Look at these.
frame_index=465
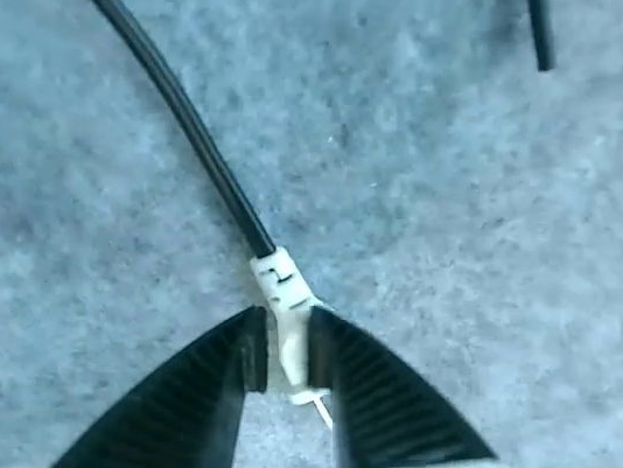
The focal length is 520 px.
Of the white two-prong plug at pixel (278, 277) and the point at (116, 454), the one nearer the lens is the point at (116, 454).
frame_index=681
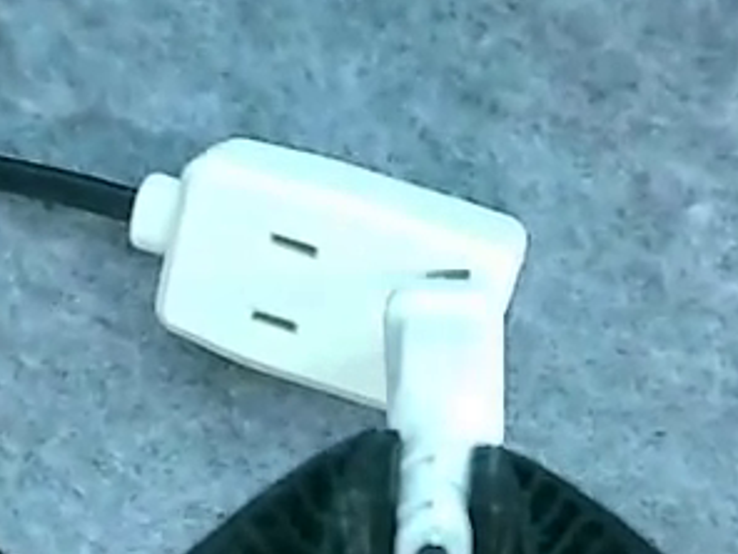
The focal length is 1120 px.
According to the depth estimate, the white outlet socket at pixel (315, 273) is 16.0 cm from the camera.
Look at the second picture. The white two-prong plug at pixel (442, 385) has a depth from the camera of 13.2 cm.
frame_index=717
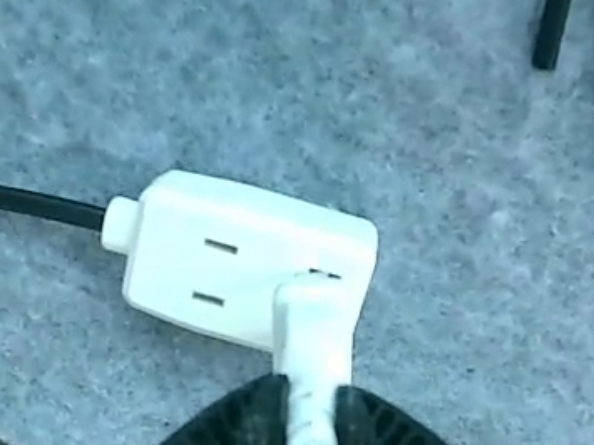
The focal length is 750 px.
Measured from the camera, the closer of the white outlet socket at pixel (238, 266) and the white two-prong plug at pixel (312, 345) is the white two-prong plug.
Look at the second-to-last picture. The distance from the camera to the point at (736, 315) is 16.9 cm.
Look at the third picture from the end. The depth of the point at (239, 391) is 11.0 cm.
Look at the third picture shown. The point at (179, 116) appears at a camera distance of 16.6 cm.
